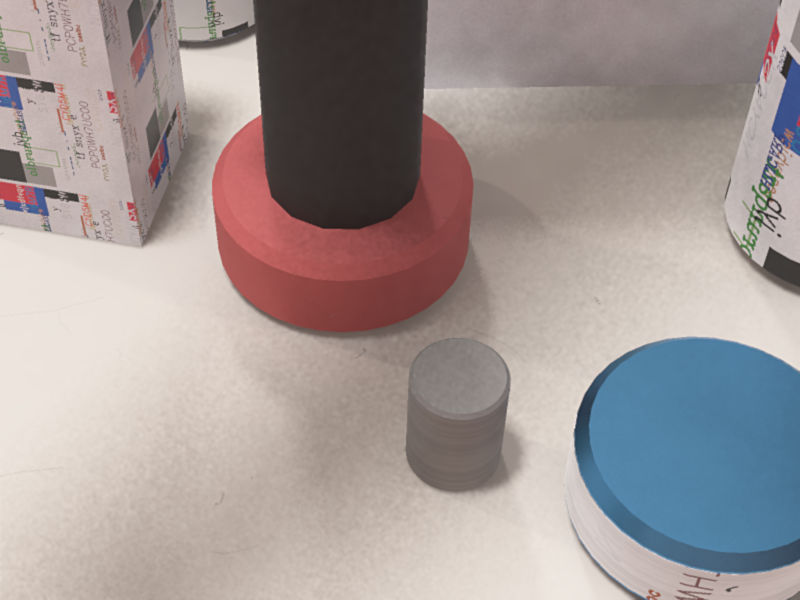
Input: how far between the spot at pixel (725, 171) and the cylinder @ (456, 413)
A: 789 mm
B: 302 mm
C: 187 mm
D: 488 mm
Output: C
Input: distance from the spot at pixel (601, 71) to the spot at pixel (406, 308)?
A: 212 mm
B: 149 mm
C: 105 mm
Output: B
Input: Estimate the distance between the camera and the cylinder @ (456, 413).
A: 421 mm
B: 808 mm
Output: A
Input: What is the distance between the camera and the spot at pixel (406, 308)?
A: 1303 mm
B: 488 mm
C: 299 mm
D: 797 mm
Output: B
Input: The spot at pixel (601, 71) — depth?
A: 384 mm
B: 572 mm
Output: B
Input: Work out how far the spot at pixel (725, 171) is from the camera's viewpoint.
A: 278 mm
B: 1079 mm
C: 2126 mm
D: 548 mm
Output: D
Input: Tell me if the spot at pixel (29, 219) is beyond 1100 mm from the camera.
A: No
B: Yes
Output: A
